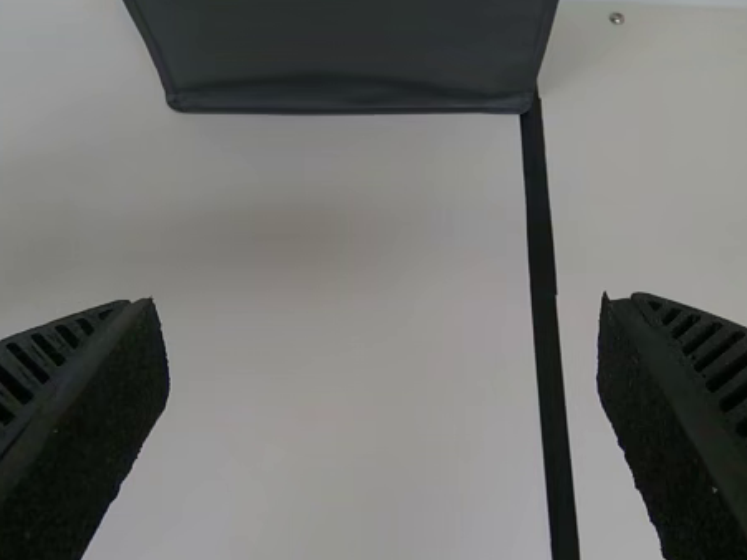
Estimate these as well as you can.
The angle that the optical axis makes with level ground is 66°.
